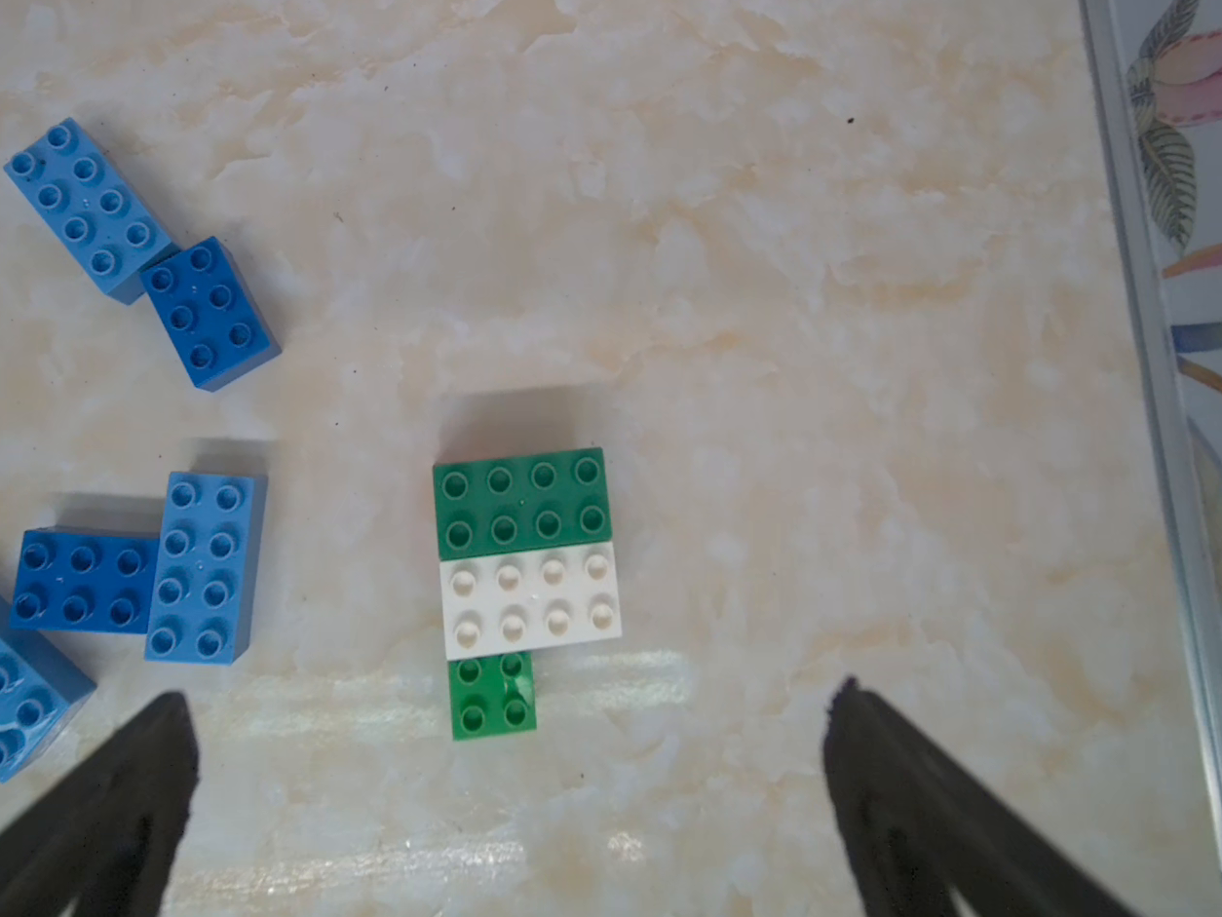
depth reading for the white lego brick at pixel (533, 599) = 23.7 centimetres
the white lego brick at pixel (533, 599) actual length = 6.4 centimetres
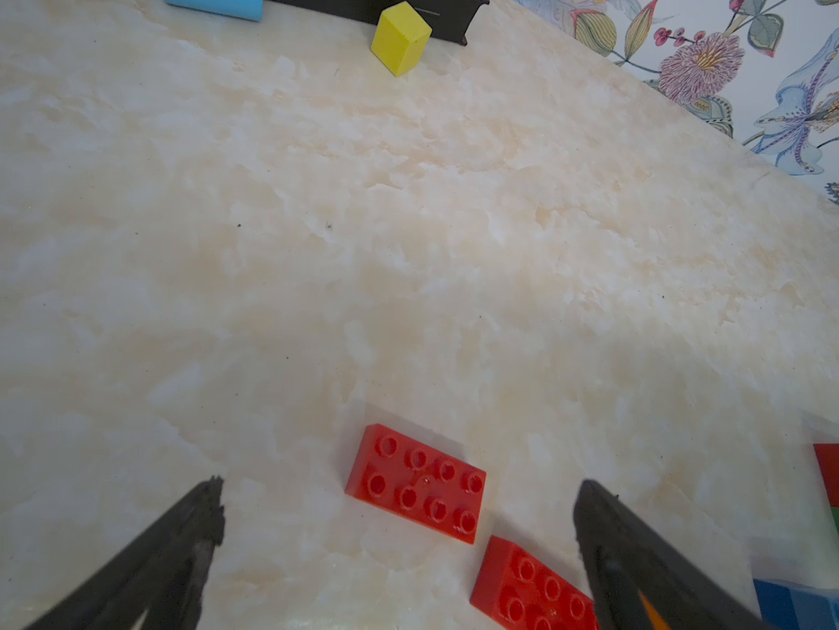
depth reading for the red lego brick at pixel (406, 477) = 17.4 centimetres
the red lego brick at pixel (406, 477) actual length = 6.7 centimetres
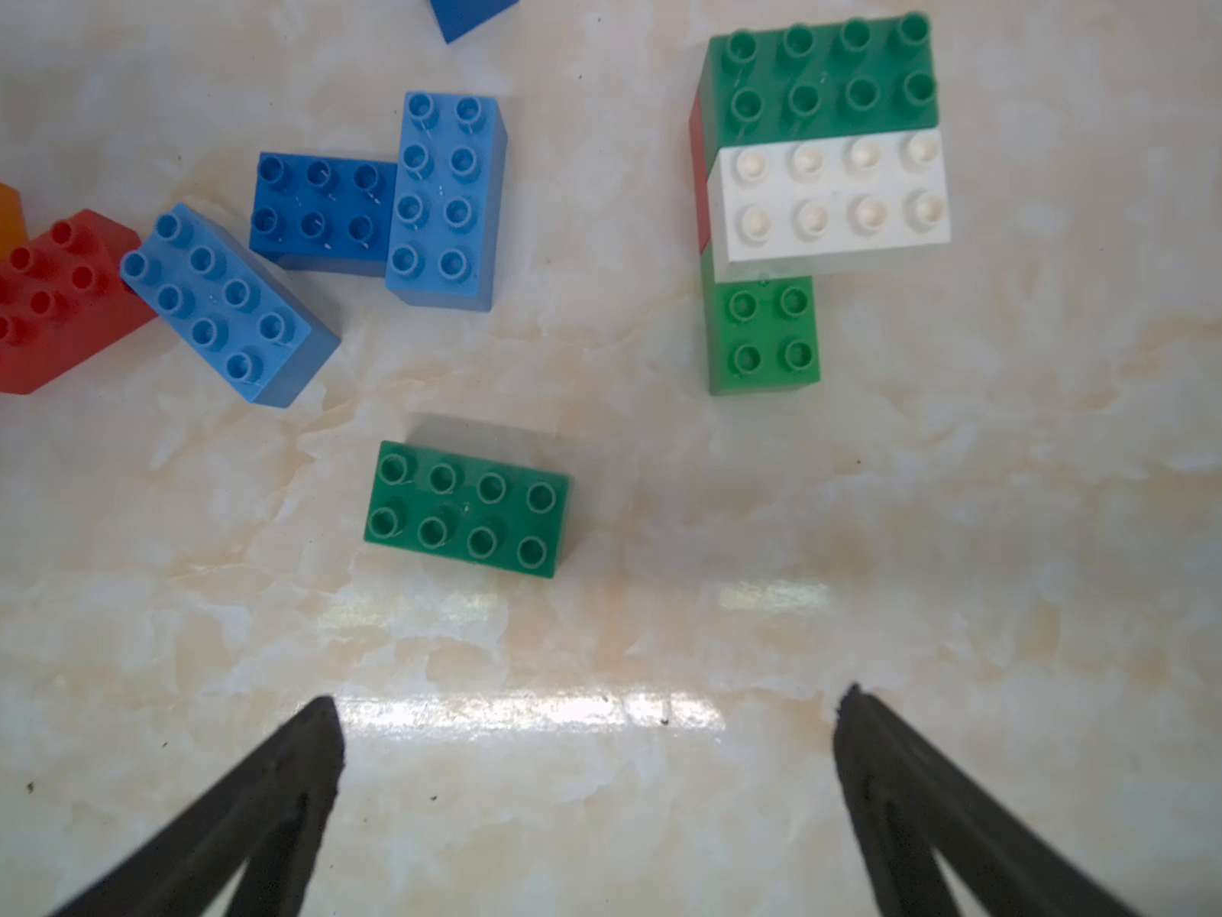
depth reading for the white lego brick at pixel (806, 202) = 15.3 centimetres
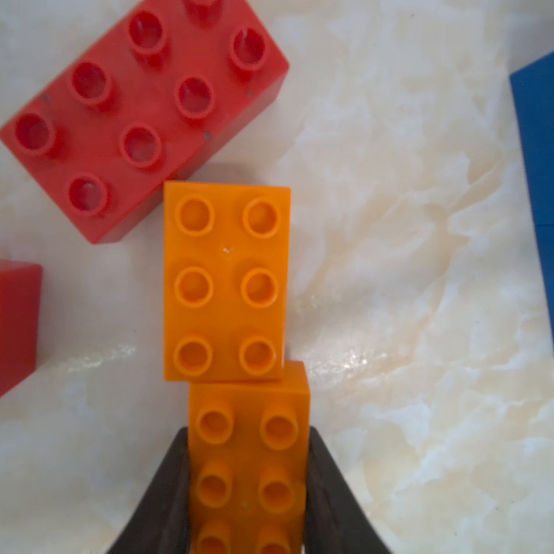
depth reading for the orange brick at pixel (226, 224) = 7.1 centimetres
